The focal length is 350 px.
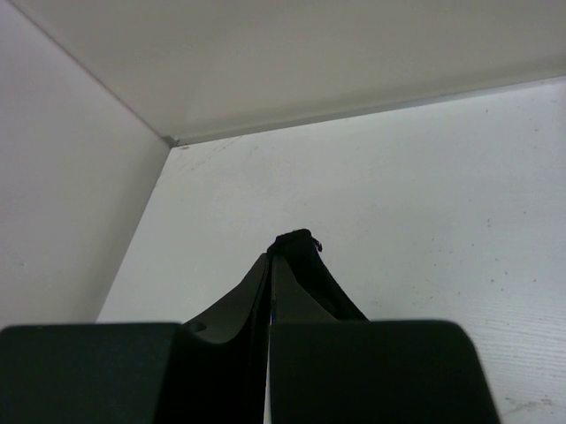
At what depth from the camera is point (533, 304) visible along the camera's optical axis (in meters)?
0.415

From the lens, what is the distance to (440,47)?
56.1 centimetres

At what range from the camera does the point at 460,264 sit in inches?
18.67

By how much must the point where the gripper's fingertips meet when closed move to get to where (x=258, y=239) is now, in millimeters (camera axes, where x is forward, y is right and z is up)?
(515, -44, -28)

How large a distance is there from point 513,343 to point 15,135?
93.0cm

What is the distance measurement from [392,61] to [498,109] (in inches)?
7.57

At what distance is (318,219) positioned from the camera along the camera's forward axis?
620 mm

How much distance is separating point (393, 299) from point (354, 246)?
10.7 cm

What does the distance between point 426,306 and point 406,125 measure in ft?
1.081

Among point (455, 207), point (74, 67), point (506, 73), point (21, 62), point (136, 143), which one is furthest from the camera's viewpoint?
point (136, 143)

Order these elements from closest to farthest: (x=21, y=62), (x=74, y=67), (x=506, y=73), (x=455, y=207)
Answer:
(x=455, y=207), (x=506, y=73), (x=21, y=62), (x=74, y=67)

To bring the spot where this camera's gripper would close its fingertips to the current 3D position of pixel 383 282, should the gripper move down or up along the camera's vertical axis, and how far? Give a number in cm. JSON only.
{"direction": "down", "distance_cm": 8.0}

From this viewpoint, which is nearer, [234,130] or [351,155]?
[351,155]

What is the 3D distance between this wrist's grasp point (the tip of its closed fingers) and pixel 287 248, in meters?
0.009

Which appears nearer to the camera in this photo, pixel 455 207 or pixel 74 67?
pixel 455 207

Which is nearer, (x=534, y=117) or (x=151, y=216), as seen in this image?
(x=534, y=117)

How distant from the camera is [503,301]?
430 millimetres

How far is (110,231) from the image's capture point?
2.925ft

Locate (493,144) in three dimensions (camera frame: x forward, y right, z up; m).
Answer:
(0.534, 0.323, 0.110)

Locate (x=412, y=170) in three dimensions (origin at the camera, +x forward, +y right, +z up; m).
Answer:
(0.579, 0.213, 0.074)

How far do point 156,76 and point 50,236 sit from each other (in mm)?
430

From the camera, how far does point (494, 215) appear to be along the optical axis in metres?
0.484

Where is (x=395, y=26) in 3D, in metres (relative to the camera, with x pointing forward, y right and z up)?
(0.547, 0.177, 0.299)

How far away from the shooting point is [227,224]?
0.721 meters

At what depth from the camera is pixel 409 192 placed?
22.15 inches

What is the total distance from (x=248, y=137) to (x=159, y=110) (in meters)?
0.270

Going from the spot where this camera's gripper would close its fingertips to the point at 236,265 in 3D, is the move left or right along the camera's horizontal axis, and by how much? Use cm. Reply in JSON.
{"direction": "left", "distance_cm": 8.6}
